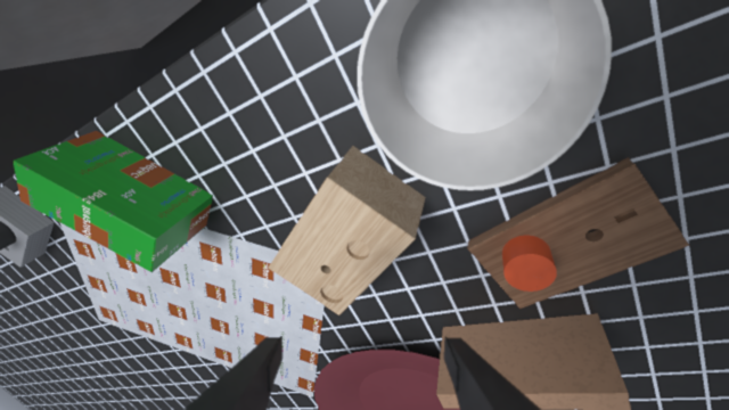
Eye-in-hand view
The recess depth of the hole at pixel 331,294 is 0.4 cm.
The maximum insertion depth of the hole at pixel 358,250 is 0.4 cm.
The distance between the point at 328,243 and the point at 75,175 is 19.1 cm.
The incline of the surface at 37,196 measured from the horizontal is 0 deg.
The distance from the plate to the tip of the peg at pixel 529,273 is 2.0 cm.
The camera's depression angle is 56 deg.
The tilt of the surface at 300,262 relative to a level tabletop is 0 deg.
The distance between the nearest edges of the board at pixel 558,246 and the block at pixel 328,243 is 4.5 cm.
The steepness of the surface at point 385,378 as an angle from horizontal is 0 deg.
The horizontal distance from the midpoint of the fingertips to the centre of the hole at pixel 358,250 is 2.9 cm.
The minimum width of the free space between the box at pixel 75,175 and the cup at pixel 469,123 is 17.8 cm.
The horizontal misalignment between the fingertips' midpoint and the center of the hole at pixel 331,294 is 7.2 cm.
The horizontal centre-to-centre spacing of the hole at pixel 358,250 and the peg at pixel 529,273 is 10.5 cm.
